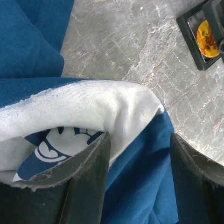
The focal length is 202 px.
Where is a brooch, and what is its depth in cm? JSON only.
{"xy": [205, 39], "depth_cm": 23.3}
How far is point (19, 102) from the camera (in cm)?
12.3
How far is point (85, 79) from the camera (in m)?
0.14
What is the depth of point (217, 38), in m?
0.21
